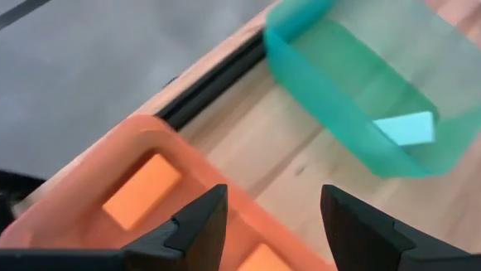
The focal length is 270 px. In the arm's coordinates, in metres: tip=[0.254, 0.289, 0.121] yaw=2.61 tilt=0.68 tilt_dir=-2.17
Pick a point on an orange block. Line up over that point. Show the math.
Orange block: pixel (139, 195)
Where the gripper would land: (259, 221)
Error right in the image ~ -0.099 m
Error up in the image ~ 0.020 m
Image right, in the arm's axes = (cos(yaw), sin(yaw)) = (cos(2.61), sin(2.61)) = (-0.862, 0.507)
Image up, in the arm's axes = (-sin(yaw), cos(yaw)) = (-0.507, -0.862)
Move = error right * image right + error up * image up = -0.099 * (-0.862, 0.507) + 0.020 * (-0.507, -0.862) = (0.075, -0.067) m
Goal = tip + move = (0.254, 0.289) + (0.075, -0.067) = (0.329, 0.222) m
Distance to move = sqrt(0.075**2 + (-0.067)**2) = 0.101 m
Lined up already (within 0.02 m)? 0.101 >= 0.02, so no
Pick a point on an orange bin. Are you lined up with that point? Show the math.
Orange bin: pixel (69, 222)
Where the gripper would land: (259, 221)
Error right in the image ~ -0.150 m
Error up in the image ~ -0.003 m
Image right, in the arm's axes = (cos(yaw), sin(yaw)) = (cos(2.61), sin(2.61)) = (-0.862, 0.507)
Image up, in the arm's axes = (-sin(yaw), cos(yaw)) = (-0.507, -0.862)
Move = error right * image right + error up * image up = -0.150 * (-0.862, 0.507) + (-0.003) * (-0.507, -0.862) = (0.131, -0.073) m
Goal = tip + move = (0.254, 0.289) + (0.131, -0.073) = (0.385, 0.216) m
Distance to move = sqrt(0.131**2 + (-0.073)**2) = 0.150 m
Lined up (within 0.02 m)? 0.150 >= 0.02, so no
